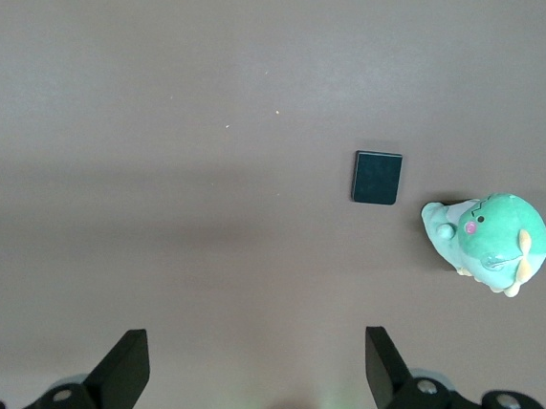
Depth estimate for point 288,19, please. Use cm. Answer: Point 288,19 has a depth from the camera of 55 cm.
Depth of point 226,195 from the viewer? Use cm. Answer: The estimated depth of point 226,195 from the camera is 62 cm.
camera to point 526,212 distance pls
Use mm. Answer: The range from the camera to point 526,212 is 440 mm.
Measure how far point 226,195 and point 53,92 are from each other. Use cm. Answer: The distance of point 226,195 from point 53,92 is about 32 cm.
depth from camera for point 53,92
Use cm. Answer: The distance from the camera to point 53,92 is 59 cm.
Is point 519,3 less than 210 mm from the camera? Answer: no
